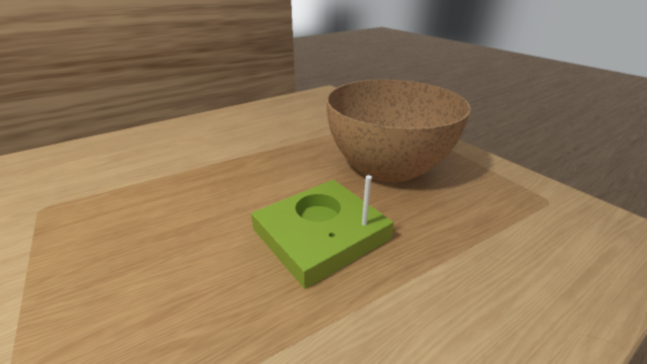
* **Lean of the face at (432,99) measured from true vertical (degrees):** 7°
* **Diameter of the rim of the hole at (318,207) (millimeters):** 41 millimeters
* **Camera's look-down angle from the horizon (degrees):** 33°
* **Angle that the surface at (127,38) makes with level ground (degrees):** 90°
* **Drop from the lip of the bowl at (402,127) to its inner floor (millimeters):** 75 millimeters
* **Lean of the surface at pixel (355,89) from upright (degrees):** 3°
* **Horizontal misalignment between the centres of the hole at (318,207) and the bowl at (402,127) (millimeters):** 137 millimeters
